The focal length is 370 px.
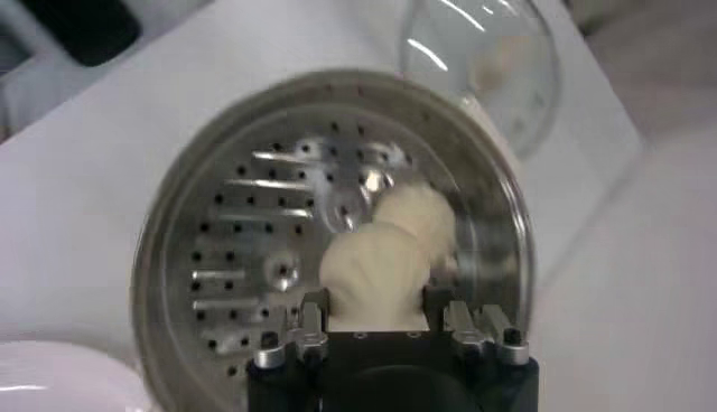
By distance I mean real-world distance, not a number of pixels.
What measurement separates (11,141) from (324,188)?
325mm

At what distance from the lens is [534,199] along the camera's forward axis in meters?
0.59

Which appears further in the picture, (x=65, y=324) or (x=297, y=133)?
(x=65, y=324)

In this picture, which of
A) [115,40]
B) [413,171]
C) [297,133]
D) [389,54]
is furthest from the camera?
[115,40]

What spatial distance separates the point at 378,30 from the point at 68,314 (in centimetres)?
49.7

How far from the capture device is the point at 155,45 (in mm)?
411

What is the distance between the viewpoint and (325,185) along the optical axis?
12.60 inches

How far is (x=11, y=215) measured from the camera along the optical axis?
0.36 meters

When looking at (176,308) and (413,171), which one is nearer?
(176,308)

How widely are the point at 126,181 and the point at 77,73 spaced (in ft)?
2.07

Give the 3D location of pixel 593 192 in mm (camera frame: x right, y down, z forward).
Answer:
(400, -36, 632)

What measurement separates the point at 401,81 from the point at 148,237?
0.20 m

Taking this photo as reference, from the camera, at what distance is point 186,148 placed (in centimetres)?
21.8

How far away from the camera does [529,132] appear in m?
0.59

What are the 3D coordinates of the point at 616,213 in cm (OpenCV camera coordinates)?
(43.4, 0.1, 62.2)

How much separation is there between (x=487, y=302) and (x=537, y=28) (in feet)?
1.60

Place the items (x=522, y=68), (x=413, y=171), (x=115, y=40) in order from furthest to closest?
(x=115, y=40) > (x=522, y=68) > (x=413, y=171)

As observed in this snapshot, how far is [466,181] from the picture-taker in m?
0.35

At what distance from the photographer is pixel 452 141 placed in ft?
1.05

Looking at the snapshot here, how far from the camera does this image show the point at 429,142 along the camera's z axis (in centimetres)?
34.3

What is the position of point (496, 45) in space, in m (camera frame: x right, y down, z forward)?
(0.193, -0.238, 0.522)

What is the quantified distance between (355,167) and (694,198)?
54.3 cm
